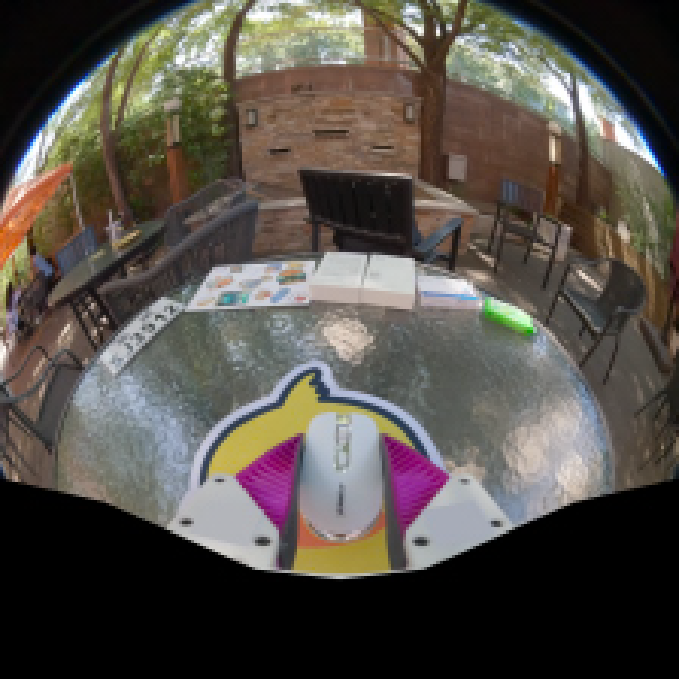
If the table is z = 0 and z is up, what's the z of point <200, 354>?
Its height is 0.0 cm.
